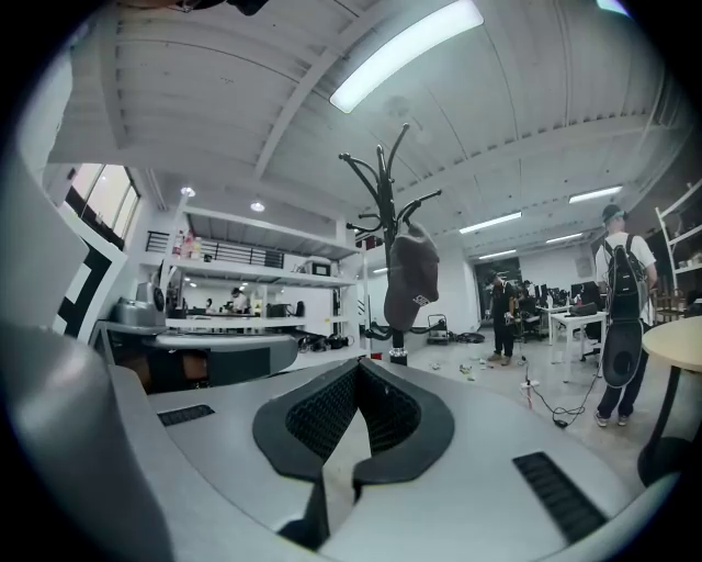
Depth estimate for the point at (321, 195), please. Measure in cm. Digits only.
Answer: 233
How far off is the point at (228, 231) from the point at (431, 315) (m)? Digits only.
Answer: 4.76
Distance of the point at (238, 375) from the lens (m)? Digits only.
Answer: 0.08
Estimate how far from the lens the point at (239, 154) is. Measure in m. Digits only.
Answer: 1.39
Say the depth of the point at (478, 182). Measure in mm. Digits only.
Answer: 1957
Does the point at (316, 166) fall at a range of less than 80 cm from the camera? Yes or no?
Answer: No
